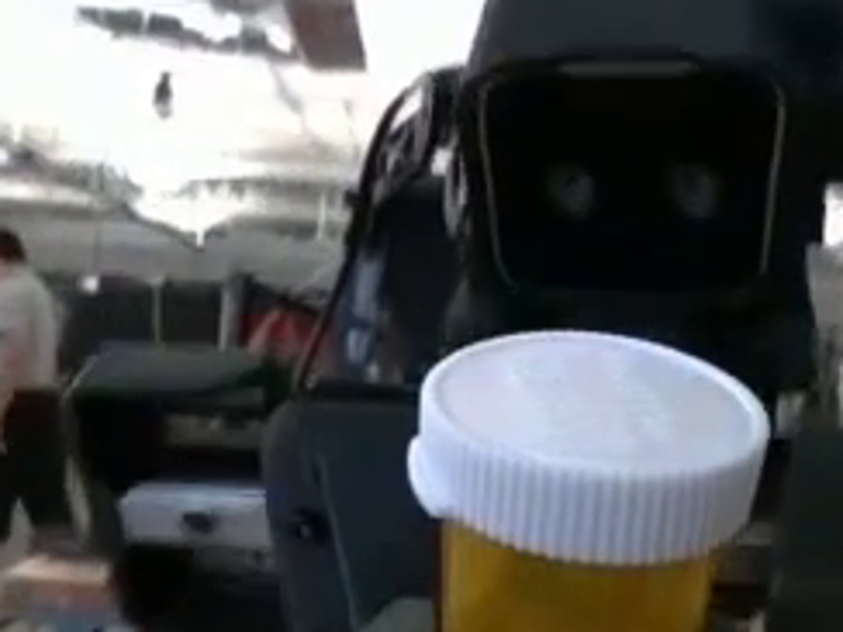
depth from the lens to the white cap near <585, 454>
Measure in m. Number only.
0.08
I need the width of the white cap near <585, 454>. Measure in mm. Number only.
25
